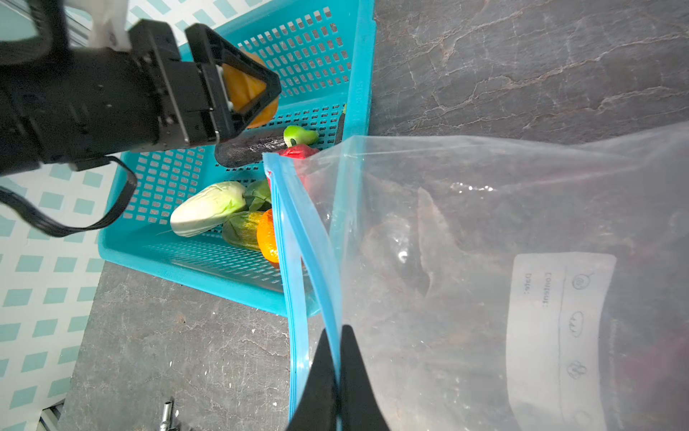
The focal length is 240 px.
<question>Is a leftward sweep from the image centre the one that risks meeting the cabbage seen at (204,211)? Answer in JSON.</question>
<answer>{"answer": "yes"}</answer>
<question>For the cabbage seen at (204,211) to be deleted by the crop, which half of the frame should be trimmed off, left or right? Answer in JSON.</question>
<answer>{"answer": "left"}</answer>
